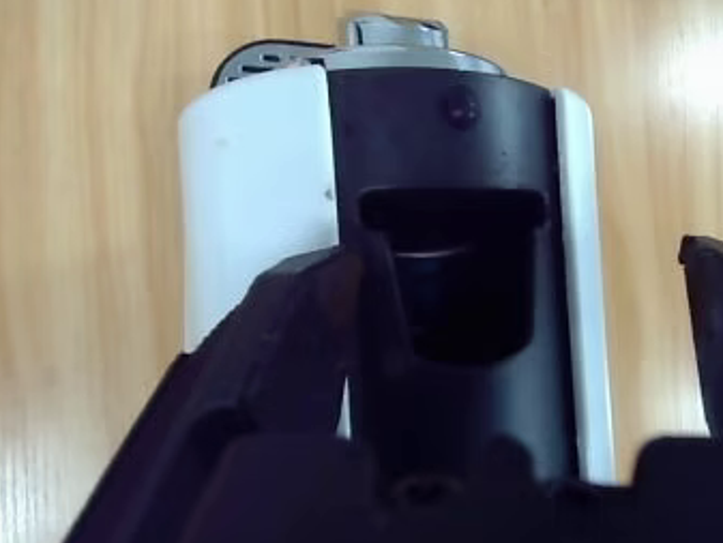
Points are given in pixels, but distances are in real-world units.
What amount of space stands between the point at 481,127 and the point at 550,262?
3.3cm

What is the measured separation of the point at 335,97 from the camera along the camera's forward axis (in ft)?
0.41

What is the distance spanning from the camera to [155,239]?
1.064 ft

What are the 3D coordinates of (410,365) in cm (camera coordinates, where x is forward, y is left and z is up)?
(12.8, -1.0, -1.9)

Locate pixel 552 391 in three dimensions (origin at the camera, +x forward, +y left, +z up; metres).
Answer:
(0.133, -0.041, -0.026)

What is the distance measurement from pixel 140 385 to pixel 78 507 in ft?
0.19

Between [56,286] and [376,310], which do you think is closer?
[376,310]

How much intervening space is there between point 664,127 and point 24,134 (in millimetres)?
351

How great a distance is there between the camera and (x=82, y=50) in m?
0.32

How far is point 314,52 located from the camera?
0.32 m

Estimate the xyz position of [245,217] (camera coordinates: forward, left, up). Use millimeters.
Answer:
(131, 22, 10)

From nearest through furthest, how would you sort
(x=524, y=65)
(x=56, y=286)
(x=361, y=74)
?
(x=361, y=74), (x=56, y=286), (x=524, y=65)

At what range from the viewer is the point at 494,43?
36.7 cm

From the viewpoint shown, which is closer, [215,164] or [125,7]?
[215,164]

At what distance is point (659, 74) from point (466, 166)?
33.5cm

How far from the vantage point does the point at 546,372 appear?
0.436 ft

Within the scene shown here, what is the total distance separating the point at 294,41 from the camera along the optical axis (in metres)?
0.32

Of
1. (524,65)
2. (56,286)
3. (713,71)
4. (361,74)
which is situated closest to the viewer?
(361,74)

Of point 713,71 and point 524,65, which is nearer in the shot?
point 524,65

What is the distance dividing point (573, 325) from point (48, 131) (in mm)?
266

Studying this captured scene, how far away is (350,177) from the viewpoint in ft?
0.41

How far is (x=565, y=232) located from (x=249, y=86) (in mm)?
71

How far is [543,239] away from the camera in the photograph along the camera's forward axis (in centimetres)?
13.6
